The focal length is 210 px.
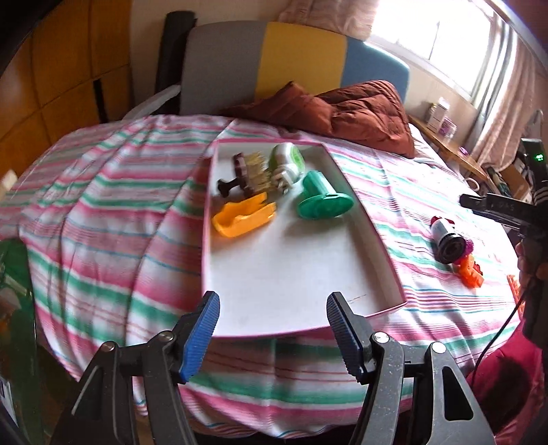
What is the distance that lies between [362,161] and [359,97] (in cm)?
34.1

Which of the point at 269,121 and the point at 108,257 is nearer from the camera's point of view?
the point at 108,257

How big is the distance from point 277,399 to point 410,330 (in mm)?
160

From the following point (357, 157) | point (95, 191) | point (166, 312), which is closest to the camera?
point (166, 312)

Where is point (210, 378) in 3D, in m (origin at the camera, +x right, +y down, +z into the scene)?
(-0.051, 0.115, 0.141)

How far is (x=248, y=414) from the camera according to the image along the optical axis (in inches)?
5.04

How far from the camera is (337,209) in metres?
0.255

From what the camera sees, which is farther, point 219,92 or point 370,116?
point 219,92

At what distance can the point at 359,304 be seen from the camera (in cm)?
19.7

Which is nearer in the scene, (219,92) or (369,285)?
(369,285)

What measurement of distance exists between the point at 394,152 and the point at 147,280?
61.4 cm

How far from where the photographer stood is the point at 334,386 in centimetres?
14.8

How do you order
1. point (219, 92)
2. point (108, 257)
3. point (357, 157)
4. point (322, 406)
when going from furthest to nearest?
point (219, 92), point (357, 157), point (108, 257), point (322, 406)

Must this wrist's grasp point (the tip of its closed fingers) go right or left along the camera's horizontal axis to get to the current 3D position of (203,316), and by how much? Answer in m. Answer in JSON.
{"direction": "left", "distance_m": 0.032}

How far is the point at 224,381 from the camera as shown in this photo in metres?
0.142

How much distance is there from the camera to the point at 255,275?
205mm

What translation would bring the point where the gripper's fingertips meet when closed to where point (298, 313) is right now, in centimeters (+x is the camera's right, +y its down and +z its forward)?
(2.4, 3.4, 5.6)

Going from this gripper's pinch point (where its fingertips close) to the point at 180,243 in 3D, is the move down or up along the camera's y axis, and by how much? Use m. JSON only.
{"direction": "up", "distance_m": 0.030}

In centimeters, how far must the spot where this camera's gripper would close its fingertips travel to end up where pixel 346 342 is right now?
6.1

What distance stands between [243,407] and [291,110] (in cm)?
49.1

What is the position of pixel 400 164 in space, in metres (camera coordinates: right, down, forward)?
(0.327, -0.191, 0.441)

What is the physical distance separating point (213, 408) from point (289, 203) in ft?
0.809

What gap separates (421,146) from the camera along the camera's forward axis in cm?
55.1

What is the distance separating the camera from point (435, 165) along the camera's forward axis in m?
0.516

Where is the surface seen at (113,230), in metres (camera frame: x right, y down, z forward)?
(-0.207, -0.012, 0.217)

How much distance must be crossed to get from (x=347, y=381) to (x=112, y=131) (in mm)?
695

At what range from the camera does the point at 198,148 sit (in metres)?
0.338
